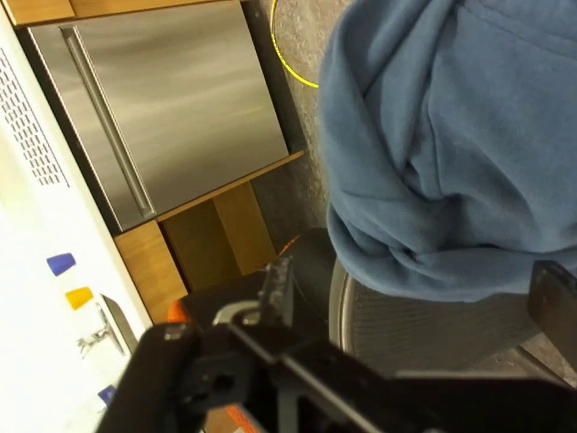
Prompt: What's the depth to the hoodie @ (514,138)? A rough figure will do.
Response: Looking through the camera, the hoodie @ (514,138) is about 227 mm away.

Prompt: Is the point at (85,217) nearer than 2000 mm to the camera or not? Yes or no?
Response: Yes

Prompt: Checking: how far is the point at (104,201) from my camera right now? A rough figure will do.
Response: The point at (104,201) is at a depth of 1334 mm.

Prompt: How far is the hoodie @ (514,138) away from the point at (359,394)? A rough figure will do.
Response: Straight-line distance, the hoodie @ (514,138) to the point at (359,394): 196 mm.

